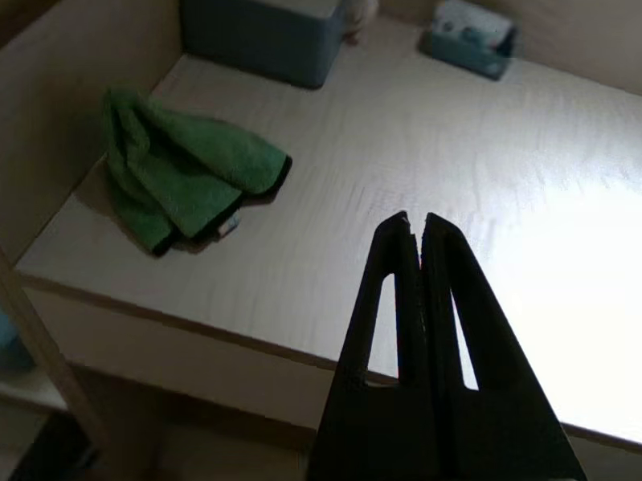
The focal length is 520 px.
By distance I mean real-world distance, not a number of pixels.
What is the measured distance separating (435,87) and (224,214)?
1.116ft

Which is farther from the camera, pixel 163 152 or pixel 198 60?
pixel 198 60

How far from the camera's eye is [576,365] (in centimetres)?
43.4

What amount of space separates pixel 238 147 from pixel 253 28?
0.17 meters

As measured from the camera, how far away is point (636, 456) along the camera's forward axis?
0.41 metres

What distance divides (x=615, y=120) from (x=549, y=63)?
0.12m

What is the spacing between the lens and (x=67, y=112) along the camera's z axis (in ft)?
1.42

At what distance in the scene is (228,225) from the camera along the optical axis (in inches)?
18.48

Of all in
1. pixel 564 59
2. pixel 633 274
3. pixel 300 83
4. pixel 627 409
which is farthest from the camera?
pixel 564 59

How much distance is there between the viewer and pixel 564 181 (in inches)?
22.75

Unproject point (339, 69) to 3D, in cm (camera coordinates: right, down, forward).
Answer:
(2.4, -20.7, 63.9)

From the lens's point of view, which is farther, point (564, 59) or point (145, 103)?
point (564, 59)

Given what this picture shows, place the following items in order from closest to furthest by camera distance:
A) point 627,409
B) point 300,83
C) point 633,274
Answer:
point 627,409
point 633,274
point 300,83

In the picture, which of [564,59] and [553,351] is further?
[564,59]

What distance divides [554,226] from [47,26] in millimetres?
478

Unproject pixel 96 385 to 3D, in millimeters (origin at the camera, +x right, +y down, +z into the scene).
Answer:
(-257, 167, 625)

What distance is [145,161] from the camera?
439 millimetres

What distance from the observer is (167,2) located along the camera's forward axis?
1.768ft

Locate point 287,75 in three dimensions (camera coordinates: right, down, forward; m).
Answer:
(-0.036, -0.183, 0.593)

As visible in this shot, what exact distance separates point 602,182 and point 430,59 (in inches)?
10.68

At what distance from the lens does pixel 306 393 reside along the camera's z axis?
468 mm

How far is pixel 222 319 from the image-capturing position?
421 mm

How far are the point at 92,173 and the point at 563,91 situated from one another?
23.22 inches
